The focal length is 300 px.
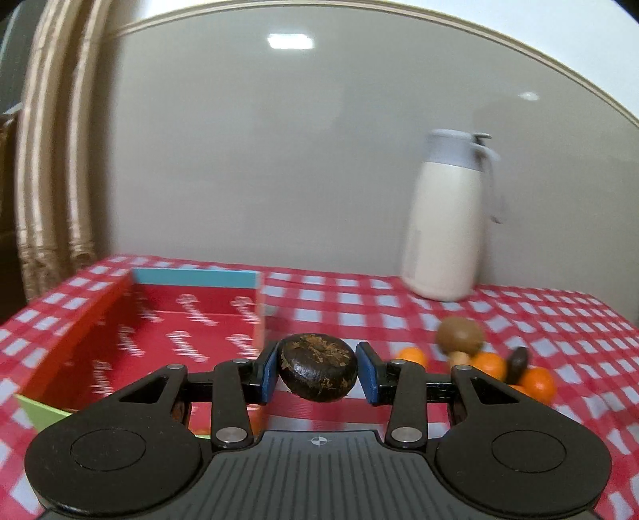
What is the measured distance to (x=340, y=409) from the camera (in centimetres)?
22.5

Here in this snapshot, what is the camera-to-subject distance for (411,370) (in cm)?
9.5

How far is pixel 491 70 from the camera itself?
412 millimetres

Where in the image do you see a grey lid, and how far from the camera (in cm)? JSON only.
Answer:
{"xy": [451, 148], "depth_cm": 36.8}

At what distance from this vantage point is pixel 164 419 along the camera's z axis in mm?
62

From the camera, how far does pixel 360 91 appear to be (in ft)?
1.486

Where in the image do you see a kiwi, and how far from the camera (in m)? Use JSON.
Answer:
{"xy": [459, 335], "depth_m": 0.280}

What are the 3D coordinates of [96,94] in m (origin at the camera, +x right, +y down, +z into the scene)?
(-0.511, -0.418, 0.443)

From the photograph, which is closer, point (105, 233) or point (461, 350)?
point (461, 350)

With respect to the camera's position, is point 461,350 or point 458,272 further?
point 458,272

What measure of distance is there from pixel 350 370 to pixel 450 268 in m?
0.345

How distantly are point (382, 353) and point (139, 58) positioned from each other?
28.38 inches

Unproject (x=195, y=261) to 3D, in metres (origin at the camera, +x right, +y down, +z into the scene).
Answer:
(-0.230, -0.028, 0.520)

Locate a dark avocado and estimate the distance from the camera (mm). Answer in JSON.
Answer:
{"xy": [518, 361], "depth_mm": 230}

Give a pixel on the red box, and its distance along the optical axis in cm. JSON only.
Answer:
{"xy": [175, 320], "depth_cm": 31.5}

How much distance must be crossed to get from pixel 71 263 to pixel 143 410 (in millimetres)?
655

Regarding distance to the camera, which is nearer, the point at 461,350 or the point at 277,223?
the point at 461,350

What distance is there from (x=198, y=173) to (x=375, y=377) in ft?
1.747

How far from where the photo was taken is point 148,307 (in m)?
0.324

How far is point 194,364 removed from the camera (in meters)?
0.251

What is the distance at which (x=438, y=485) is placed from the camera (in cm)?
4.3
